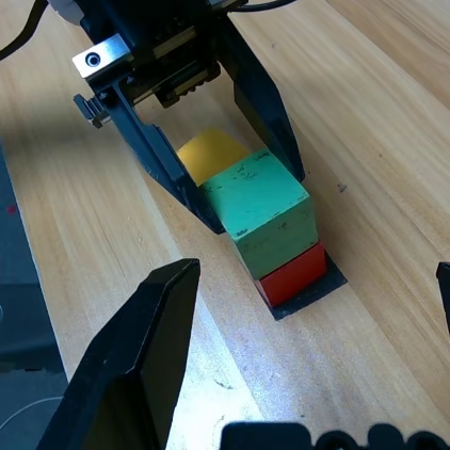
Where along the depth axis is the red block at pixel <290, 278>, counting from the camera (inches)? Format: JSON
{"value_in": 9.5}

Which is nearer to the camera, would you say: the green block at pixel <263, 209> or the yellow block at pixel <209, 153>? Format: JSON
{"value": "green block"}

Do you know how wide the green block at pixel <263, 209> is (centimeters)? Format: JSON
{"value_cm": 4.0}

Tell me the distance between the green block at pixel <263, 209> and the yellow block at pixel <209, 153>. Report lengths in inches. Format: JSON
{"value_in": 3.6}

